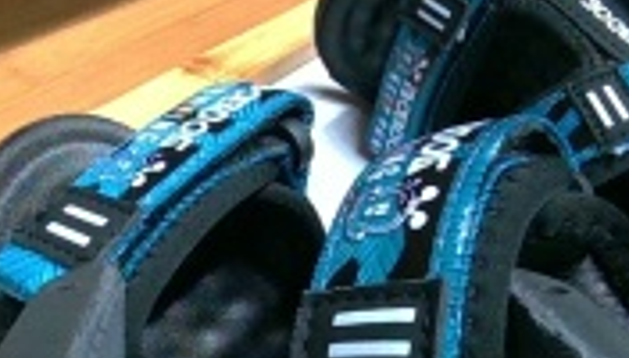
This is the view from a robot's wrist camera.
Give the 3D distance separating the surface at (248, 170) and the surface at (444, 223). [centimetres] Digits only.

5.1

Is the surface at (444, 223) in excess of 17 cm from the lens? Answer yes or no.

No

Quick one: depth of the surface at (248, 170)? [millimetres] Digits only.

134

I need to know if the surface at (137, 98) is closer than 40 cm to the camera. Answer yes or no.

Yes

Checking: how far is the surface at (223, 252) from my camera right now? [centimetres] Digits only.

13.7

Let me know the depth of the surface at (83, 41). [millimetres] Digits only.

272

